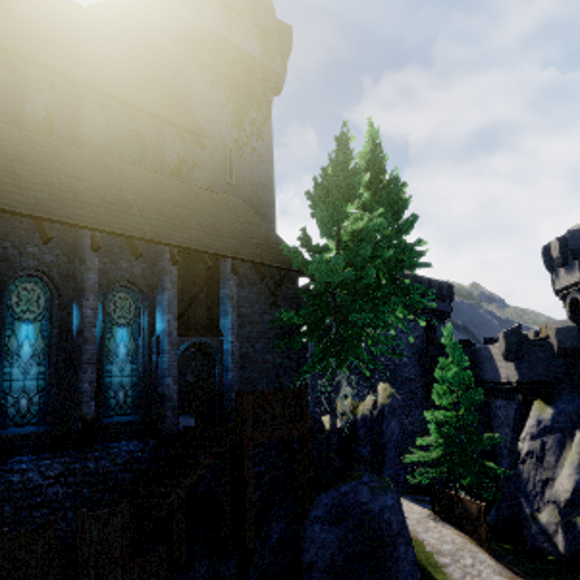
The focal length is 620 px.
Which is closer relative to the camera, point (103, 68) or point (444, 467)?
point (103, 68)

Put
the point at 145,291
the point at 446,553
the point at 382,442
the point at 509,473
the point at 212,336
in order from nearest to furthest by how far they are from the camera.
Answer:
the point at 145,291
the point at 212,336
the point at 382,442
the point at 446,553
the point at 509,473

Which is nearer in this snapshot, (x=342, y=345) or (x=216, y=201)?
(x=342, y=345)

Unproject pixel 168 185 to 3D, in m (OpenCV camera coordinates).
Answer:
(-4.32, -3.86, 22.70)

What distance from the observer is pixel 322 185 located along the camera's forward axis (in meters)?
24.1

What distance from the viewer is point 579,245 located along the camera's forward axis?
3591 cm

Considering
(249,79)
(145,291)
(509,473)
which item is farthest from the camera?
(509,473)

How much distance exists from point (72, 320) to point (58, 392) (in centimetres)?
191

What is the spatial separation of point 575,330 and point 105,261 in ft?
91.5

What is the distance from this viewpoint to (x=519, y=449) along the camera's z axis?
3523 centimetres

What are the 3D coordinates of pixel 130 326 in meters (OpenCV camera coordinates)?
(-4.69, 1.01, 19.17)

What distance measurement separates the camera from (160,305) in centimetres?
1993

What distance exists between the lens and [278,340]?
23.5 metres

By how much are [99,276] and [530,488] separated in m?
26.2

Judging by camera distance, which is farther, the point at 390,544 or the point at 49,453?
the point at 390,544

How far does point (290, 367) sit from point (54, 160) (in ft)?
39.6

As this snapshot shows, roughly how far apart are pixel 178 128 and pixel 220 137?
3209 mm

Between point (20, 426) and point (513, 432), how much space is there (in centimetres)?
3176

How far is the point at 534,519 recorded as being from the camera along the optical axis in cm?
3207

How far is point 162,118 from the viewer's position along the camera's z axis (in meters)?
24.6

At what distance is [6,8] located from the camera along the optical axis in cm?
2129

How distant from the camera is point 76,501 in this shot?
643 inches

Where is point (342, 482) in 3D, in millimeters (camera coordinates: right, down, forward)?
(1759, 6076, 20197)
